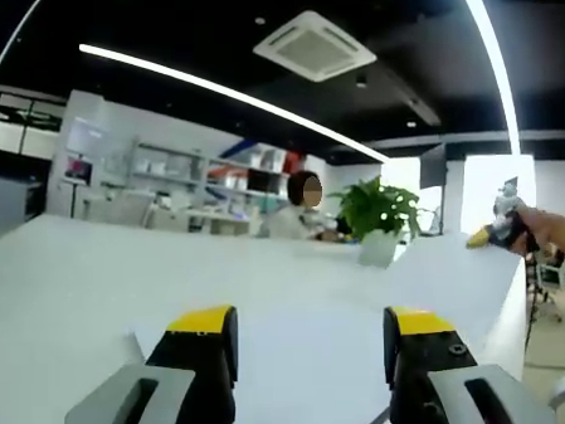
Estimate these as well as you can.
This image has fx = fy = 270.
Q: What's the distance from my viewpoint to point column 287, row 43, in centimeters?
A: ~221.1cm
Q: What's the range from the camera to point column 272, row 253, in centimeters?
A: ~95.1cm
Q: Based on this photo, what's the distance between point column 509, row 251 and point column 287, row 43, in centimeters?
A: ~253.9cm
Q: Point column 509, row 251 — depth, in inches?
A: ~15.1in
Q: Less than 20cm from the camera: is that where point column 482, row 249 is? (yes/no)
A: No
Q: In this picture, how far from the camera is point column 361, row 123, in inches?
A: ~189.1in
